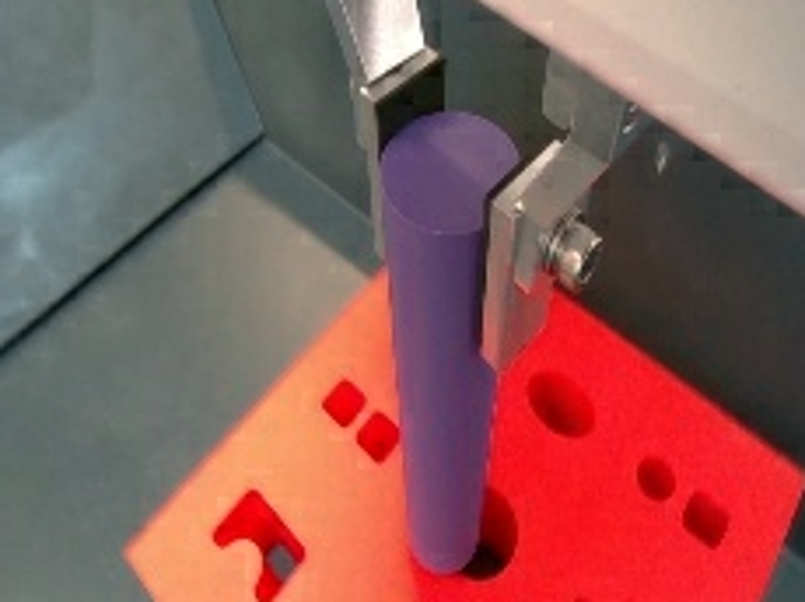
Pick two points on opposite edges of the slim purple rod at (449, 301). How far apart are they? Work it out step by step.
Real size ≈ 14.5 cm
Edge pixels: (449, 113), (449, 572)
Apparent size = 572 - 113 = 459 px
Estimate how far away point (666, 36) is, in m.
0.068
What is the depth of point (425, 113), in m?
0.138
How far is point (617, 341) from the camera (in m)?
0.297
